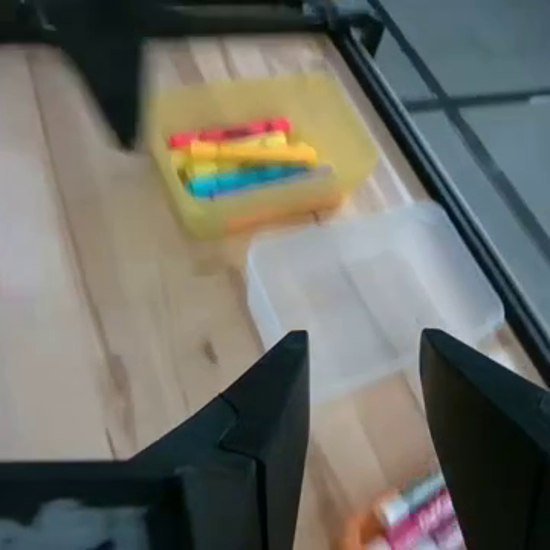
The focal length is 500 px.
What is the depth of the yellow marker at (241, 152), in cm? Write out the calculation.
Real size ≈ 12.6 cm
Opposite edges: (188, 151), (316, 154)
Size in the image = √((316 − 188)² + (154 − 151)²) = 128 px
Depth = focal length × real size / size in the image = 500 × 12.6 / 128 = 49.2 cm
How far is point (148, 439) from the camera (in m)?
0.34
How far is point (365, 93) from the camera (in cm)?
60.4
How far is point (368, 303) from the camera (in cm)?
45.0
